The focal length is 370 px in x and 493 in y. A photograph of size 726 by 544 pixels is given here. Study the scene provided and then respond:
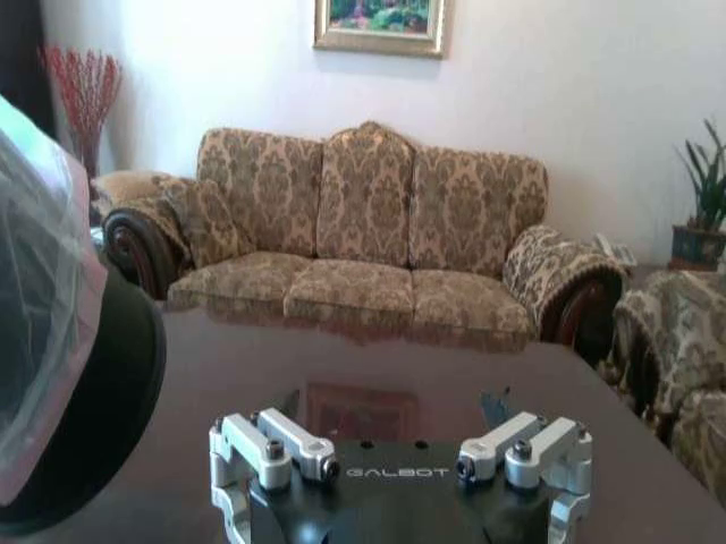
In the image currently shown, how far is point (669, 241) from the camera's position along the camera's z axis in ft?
7.782

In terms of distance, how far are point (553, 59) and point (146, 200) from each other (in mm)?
2359

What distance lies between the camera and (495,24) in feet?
7.341

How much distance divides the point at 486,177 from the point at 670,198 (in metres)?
1.284

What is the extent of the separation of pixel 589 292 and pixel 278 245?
5.230 ft

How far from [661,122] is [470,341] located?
202.1 cm

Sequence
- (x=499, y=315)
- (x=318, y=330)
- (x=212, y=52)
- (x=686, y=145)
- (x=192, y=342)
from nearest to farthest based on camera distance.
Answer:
(x=192, y=342) < (x=318, y=330) < (x=499, y=315) < (x=686, y=145) < (x=212, y=52)

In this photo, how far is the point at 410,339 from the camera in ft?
3.864

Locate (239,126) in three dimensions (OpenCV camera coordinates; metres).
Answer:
(-0.839, -0.759, 2.472)

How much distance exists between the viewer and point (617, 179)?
7.636 feet

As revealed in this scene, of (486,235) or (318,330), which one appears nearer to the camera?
(318,330)

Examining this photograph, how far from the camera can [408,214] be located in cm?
215.1

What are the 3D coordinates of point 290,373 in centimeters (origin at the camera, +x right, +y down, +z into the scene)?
(-19.2, 18.6, 95.7)

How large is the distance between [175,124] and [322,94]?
1.028 meters

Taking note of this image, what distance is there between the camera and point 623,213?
2360 millimetres

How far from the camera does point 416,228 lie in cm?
213.2

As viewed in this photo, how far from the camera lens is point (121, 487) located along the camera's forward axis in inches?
23.54

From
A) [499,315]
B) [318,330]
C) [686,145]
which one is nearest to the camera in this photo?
[318,330]

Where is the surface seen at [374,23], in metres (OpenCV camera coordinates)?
(0.060, -1.189, 2.296)

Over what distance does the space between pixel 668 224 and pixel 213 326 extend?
2.731 m

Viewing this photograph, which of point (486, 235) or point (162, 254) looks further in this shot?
point (486, 235)

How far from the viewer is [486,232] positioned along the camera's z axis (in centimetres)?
208.7
